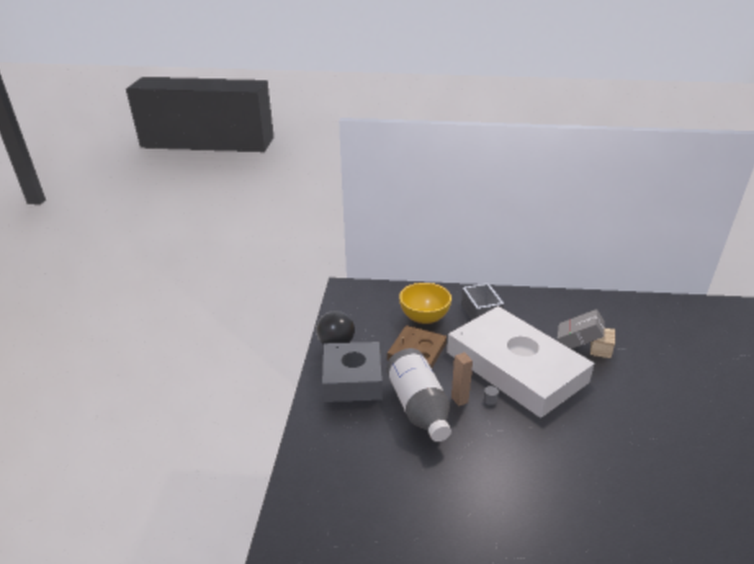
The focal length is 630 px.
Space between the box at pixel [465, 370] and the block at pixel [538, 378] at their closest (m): 0.057
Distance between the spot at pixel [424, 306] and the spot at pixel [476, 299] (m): 0.103
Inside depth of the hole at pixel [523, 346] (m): 0.020
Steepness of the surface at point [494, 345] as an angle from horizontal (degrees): 0
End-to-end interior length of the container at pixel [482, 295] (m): 0.063
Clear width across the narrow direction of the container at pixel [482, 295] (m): 0.045
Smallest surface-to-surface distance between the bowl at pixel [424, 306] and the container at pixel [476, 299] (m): 0.034
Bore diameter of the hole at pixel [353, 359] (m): 0.041
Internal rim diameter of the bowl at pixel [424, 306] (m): 0.089
